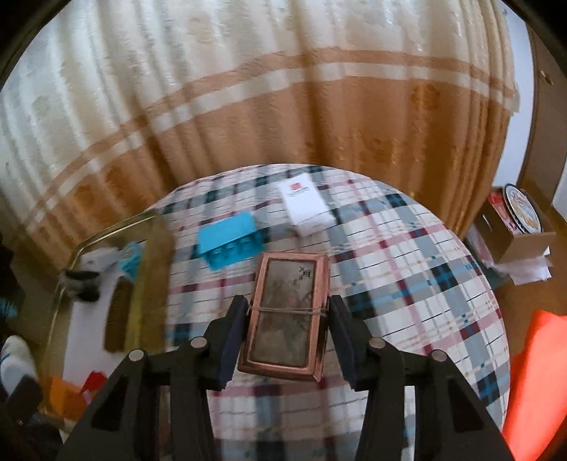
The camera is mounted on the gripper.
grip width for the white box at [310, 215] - 1.6 inches
